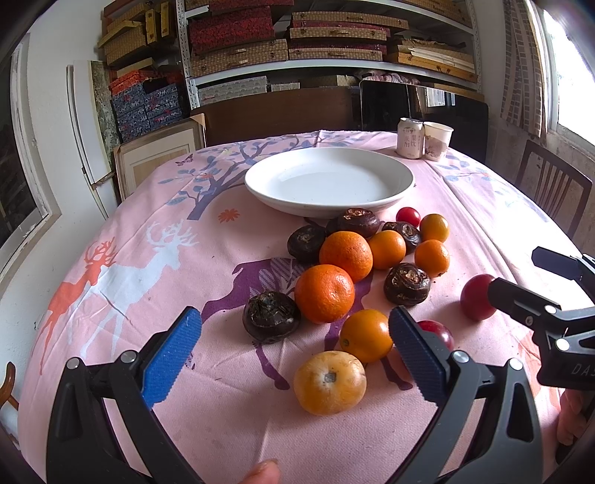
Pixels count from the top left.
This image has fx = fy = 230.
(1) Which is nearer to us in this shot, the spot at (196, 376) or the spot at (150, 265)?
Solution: the spot at (196, 376)
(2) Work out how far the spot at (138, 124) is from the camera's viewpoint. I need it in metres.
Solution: 1.079 m
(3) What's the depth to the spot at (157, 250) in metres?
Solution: 0.265 m
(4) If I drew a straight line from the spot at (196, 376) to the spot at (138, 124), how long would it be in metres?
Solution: 1.594 m
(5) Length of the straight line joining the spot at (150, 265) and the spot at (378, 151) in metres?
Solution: 0.521 m
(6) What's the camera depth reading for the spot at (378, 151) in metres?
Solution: 0.493 m
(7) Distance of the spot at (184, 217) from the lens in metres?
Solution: 0.327 m
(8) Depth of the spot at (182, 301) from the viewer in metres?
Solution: 0.202 m
